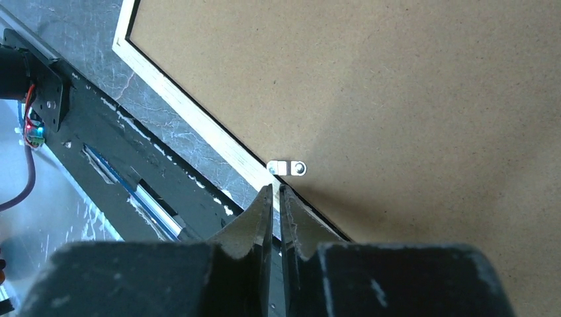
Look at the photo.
Note to self: check how much farther the spot at <133, 150> is from the camera than the spot at <431, 205>. I need it in metres.
=> Depth difference is 0.142 m.
What's the camera depth reading for the spot at <337, 154>? I need it in metres.
=> 0.146 m.
Measure the straight-line distance from the spot at <106, 70> to the spot at <440, 232>. I need it in metres.
=> Estimated: 0.313 m.
Tell me if the spot at <440, 232> is beyond 0.06 m from the camera.
=> Yes.
In this picture, how far from the camera is the spot at <106, 70>? I need it in metres.
=> Depth: 0.282 m.
